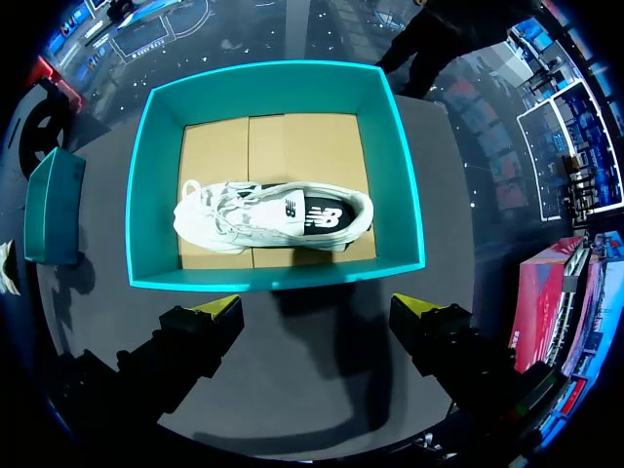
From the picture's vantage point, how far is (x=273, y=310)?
1.077 feet

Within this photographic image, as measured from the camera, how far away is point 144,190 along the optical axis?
0.221m

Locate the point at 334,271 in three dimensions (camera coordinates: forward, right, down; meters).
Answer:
(0.235, 0.021, 0.054)

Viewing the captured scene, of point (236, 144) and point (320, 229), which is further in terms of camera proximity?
point (236, 144)

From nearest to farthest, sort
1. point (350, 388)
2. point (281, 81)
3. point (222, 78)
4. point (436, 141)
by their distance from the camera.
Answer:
point (222, 78)
point (281, 81)
point (350, 388)
point (436, 141)

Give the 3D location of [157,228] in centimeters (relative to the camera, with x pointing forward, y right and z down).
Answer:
(25.2, -24.6, 0.6)

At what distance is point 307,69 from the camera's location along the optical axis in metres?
0.241

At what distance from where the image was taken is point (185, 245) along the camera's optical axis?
1.027 ft

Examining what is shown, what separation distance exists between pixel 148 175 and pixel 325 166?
29.8 cm

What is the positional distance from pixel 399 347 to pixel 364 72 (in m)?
0.507

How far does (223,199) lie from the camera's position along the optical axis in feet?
0.803

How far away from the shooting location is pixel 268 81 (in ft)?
0.845

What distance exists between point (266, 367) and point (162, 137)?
453mm

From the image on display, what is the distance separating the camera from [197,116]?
1.009ft

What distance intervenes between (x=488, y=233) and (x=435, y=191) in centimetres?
141.2

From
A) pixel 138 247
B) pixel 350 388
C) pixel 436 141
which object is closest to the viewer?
pixel 138 247

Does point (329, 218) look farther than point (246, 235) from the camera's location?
Yes

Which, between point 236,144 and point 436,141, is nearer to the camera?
point 236,144

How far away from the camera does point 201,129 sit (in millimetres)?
333

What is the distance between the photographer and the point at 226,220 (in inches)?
9.23

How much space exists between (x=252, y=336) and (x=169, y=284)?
19.7 cm

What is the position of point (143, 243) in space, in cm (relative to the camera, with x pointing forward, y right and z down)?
(21.3, -24.0, 2.6)

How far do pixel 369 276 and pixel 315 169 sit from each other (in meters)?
0.217
